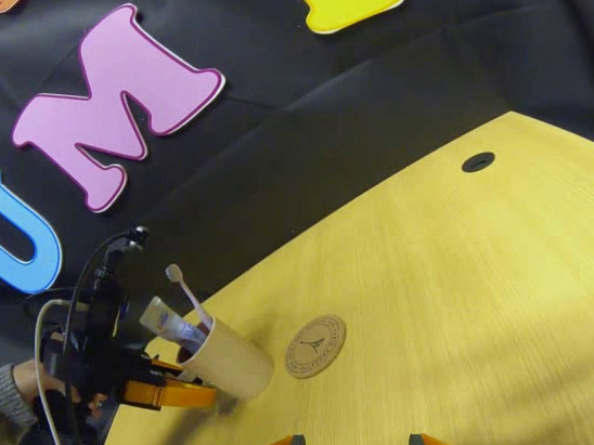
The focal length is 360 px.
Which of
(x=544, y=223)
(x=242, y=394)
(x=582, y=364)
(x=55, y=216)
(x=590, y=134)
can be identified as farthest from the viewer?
(x=55, y=216)

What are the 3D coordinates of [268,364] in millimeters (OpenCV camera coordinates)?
(-38, 189, 381)

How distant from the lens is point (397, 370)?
0.833 feet

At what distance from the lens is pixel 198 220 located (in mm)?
659

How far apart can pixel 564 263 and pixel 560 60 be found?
1.483 ft

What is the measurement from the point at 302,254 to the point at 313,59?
37.8cm

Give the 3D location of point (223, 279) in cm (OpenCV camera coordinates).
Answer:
(-16.5, 14.0, 75.3)

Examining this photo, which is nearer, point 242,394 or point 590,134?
point 242,394

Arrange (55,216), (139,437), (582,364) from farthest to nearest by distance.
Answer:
1. (55,216)
2. (139,437)
3. (582,364)

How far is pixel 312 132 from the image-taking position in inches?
22.63

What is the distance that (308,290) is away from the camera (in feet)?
1.58

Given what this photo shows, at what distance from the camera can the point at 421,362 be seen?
24.4cm

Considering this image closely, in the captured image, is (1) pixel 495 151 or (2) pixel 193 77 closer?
(1) pixel 495 151

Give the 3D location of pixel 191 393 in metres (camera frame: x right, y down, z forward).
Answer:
(-0.131, 0.217, 0.346)

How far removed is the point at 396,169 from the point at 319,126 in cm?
16.8

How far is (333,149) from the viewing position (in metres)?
0.59

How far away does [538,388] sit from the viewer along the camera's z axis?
0.504ft

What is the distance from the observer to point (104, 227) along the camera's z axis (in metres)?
0.64

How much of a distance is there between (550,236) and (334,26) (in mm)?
457

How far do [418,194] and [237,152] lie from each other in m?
0.31

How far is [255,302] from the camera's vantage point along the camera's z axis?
0.58 m

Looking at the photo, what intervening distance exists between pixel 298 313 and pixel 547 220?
33.0cm

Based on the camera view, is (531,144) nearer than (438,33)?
Yes
